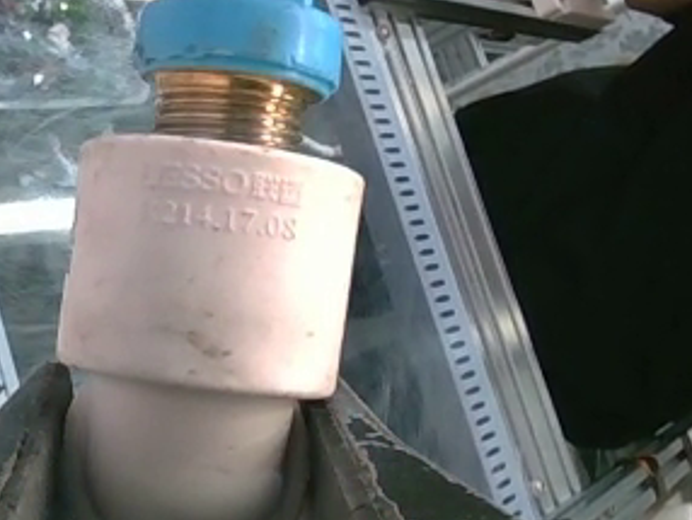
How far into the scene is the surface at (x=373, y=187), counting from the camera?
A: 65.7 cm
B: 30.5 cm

A: 65.7 cm

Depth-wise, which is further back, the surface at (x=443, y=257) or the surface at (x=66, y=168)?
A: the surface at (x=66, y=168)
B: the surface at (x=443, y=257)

B: the surface at (x=443, y=257)

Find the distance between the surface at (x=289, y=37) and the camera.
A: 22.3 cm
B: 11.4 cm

B: 11.4 cm

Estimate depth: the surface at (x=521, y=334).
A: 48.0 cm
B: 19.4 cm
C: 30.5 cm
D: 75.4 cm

D: 75.4 cm

